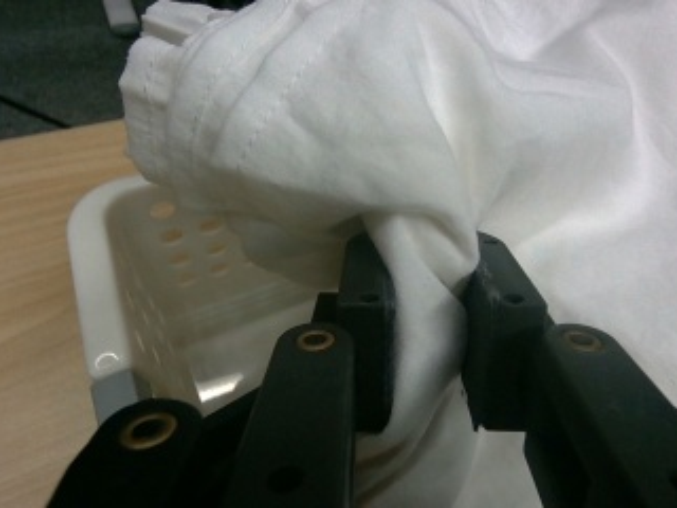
Give an estimate of the distance between pixel x=466, y=49 and the white perforated basket near x=130, y=307.
1. 7.9 centimeters
2. 3.2 centimeters
3. 5.0 centimeters
4. 12.5 centimeters
4.

Work out how far the white perforated basket near x=130, y=307 is from the camera's viewpoint.
1. 15.1 centimeters
2. 7.3 centimeters
3. 31.3 centimeters
1.

Tell me the distance from the viewpoint to pixel x=89, y=329.
1. 27.9 centimeters
2. 13.5 centimeters
2.

nearer the camera? pixel x=449, y=189 or pixel x=570, y=191
1. pixel x=449, y=189
2. pixel x=570, y=191
1.

Camera-wise, pixel x=299, y=68 or pixel x=83, y=113, which is closer?
1. pixel x=299, y=68
2. pixel x=83, y=113
1.

